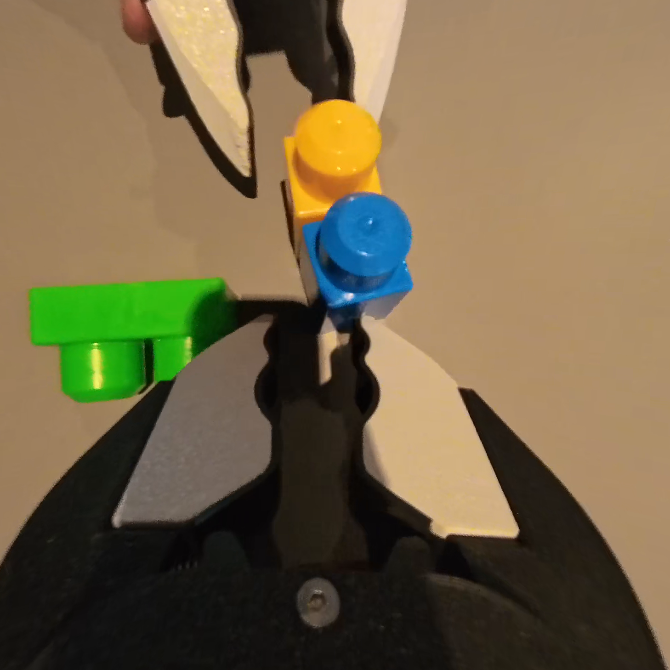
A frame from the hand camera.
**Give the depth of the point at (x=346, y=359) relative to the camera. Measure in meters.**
0.16

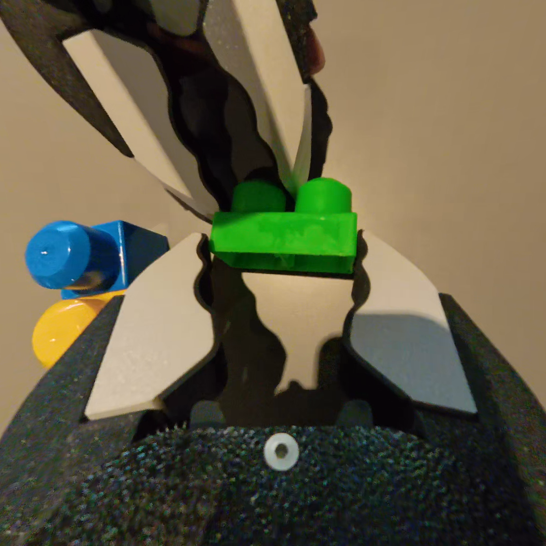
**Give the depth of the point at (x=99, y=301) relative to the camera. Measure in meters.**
0.12

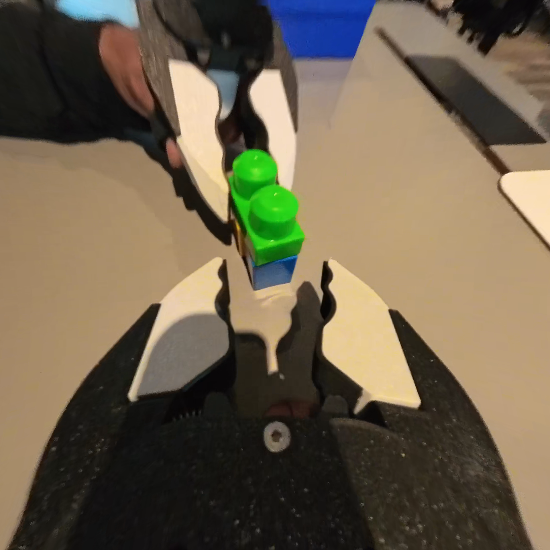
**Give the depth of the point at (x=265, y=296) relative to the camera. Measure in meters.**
0.18

